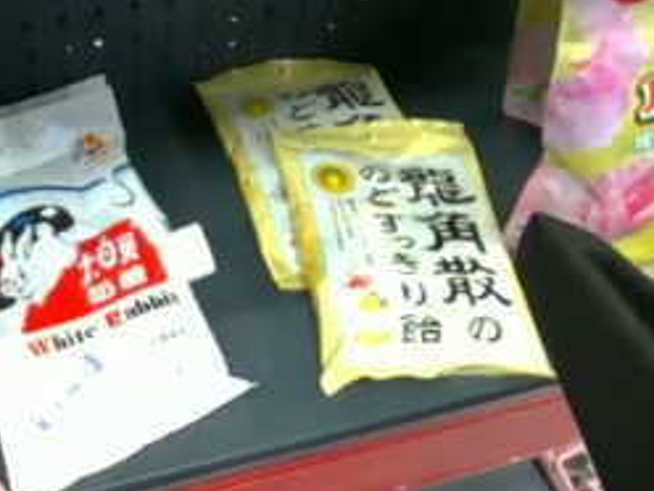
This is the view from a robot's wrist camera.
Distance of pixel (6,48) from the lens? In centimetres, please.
It's 53.5 cm away.
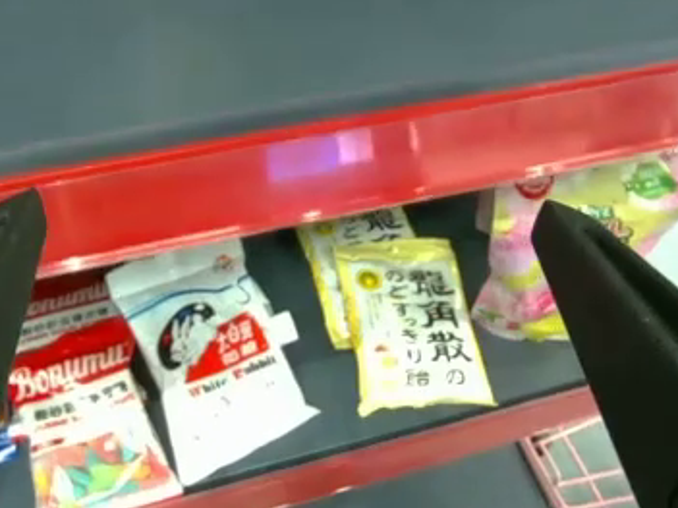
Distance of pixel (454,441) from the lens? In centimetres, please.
It's 63.9 cm away.
